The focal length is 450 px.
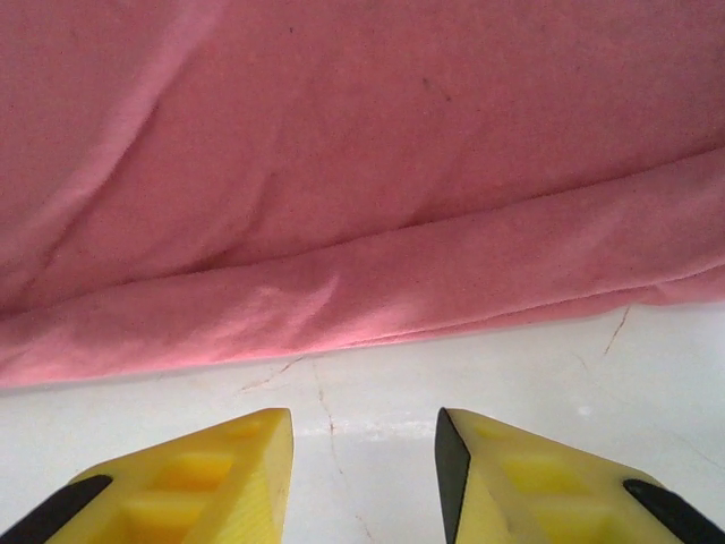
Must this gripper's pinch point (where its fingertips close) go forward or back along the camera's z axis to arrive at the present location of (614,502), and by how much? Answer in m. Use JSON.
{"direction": "back", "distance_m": 0.036}

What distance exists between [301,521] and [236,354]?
89 millimetres

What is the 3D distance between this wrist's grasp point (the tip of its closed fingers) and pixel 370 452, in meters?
0.118

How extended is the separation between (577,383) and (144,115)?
0.700ft

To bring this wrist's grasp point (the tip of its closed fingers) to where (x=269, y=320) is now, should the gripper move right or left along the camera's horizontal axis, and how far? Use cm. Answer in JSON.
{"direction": "left", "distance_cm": 4.1}

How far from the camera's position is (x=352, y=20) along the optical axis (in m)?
0.170

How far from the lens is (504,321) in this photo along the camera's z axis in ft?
0.605

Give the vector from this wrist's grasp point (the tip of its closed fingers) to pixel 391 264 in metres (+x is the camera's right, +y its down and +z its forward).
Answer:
(0.011, -0.037, 0.091)

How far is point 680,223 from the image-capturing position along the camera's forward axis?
0.168 metres

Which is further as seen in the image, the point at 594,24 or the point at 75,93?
the point at 75,93

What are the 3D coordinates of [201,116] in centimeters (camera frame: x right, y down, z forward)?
(-6.5, -6.4, 18.2)

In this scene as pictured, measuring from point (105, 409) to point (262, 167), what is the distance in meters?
0.140

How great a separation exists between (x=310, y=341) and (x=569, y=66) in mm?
149

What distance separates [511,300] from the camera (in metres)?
0.182

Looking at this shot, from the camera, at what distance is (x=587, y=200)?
17.1 centimetres

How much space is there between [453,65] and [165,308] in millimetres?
158

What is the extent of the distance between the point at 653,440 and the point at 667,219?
0.307 feet

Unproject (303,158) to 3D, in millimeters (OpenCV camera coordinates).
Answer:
(-23, -46, 181)

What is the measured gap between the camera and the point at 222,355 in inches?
7.84

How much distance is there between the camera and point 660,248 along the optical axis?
0.171 metres

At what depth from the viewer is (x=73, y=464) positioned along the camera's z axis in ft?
0.723

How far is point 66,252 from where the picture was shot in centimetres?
20.0

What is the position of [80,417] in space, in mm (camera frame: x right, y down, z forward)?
(-136, 71, 215)
